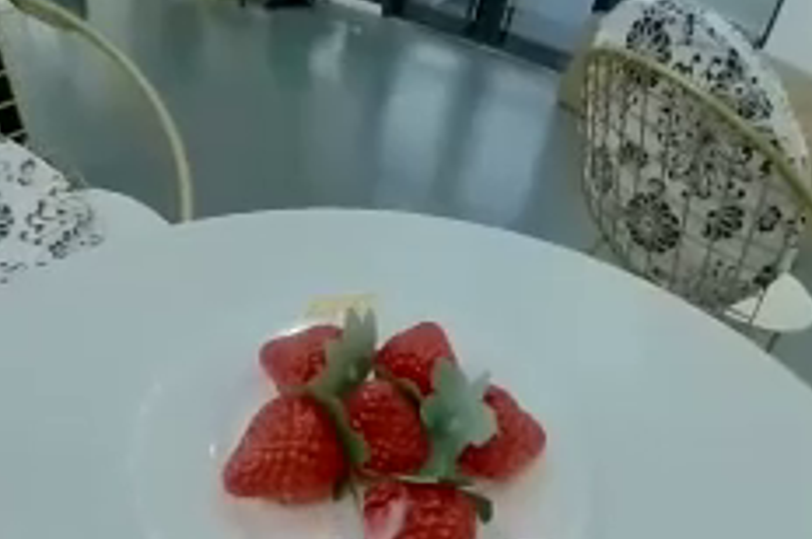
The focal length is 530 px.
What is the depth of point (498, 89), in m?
2.990
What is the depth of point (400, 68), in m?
2.941
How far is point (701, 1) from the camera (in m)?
2.726
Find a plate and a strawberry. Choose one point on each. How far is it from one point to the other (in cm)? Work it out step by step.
Plate: pixel (204, 397), depth ≈ 17.6 cm
Strawberry: pixel (292, 460), depth ≈ 14.3 cm
Gap in the image plane ≈ 4.2 cm
Depth gap = 17.6 − 14.3 = 3.3 cm
Straight-line distance = √(gap in the image plane² + depth gap²) = √(4.2² + 3.3²) = 5.3 cm
